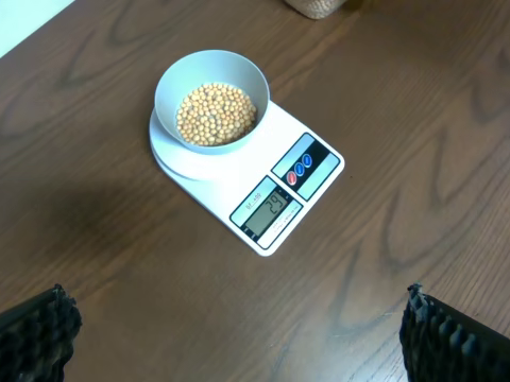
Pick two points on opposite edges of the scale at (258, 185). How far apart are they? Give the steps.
Actual span ~ 15.5 cm
Opposite edges: (197, 201), (279, 106)
Span in pixels = sqrt((279 - 197)**2 + (201 - 106)**2) = 125 px
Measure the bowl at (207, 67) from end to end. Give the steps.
Actual span ~ 12.1 cm
Opposite edges: (155, 102), (268, 102)
Span in pixels = 268 - 155 = 113 px
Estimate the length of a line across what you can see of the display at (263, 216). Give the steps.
Actual span ~ 5.1 cm
Opposite edges: (252, 230), (281, 196)
Span in pixels = sqrt((281 - 252)**2 + (230 - 196)**2) = 45 px
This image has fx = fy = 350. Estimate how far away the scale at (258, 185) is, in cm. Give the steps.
Distance = focal length * actual span / span in pixels = 350 * 15.5 / 125 = 43.4 cm
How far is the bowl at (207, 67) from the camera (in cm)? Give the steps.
Distance = focal length * actual span / span in pixels = 350 * 12.1 / 113 = 37.5 cm
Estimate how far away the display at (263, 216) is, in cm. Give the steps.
Distance = focal length * actual span / span in pixels = 350 * 5.1 / 45 = 39.7 cm
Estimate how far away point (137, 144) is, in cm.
44.0
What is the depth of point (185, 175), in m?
0.388
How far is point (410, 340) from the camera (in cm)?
9.2
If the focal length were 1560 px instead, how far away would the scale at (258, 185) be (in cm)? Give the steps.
Distance = focal length * actual span / span in pixels = 1560 * 15.5 / 125 = 193.4 cm
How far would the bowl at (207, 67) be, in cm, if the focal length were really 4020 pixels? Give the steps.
Distance = focal length * actual span / span in pixels = 4020 * 12.1 / 113 = 430.5 cm
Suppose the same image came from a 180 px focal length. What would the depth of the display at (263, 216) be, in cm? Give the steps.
Distance = focal length * actual span / span in pixels = 180 * 5.1 / 45 = 20.4 cm
